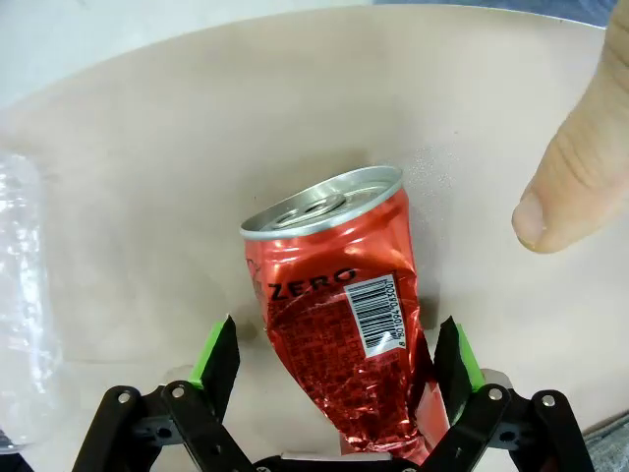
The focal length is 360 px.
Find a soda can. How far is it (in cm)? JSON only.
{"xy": [330, 296], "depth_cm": 9.4}
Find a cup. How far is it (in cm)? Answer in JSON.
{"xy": [23, 314], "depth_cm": 14.9}
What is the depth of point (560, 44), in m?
0.108
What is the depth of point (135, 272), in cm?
14.0
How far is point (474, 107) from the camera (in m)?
0.119
